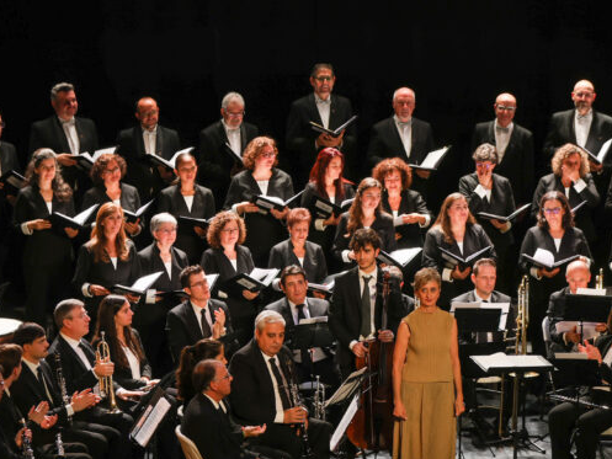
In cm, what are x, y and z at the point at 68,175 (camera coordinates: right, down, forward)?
(-203, -46, 1768)

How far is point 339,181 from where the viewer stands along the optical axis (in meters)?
17.2

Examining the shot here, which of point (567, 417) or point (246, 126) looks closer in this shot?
point (567, 417)

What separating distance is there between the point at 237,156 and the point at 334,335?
327 cm

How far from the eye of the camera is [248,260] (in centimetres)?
1635

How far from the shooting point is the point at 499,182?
17.9 metres

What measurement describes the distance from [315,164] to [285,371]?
450 cm

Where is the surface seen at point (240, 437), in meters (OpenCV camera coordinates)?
(-0.37, 1.19, 11.83)

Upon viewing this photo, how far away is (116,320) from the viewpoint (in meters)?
13.9

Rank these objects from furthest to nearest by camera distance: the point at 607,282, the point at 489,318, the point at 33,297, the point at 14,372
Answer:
the point at 607,282, the point at 33,297, the point at 489,318, the point at 14,372

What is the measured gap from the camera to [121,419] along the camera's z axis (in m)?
13.4

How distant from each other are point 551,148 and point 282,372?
259 inches

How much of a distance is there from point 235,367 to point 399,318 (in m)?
1.96

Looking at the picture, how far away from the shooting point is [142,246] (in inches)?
760

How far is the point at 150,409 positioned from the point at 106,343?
2233mm

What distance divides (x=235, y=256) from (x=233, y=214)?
1.08 ft

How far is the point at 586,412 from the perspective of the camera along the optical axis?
13.7 meters

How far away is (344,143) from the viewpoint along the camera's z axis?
18750mm

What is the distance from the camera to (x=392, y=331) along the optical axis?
46.1 feet

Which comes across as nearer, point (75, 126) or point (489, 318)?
point (489, 318)

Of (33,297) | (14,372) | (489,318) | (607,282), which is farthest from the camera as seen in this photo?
(607,282)

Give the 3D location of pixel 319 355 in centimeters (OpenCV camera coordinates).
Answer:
(10, 92, 1514)

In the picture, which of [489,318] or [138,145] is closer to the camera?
[489,318]
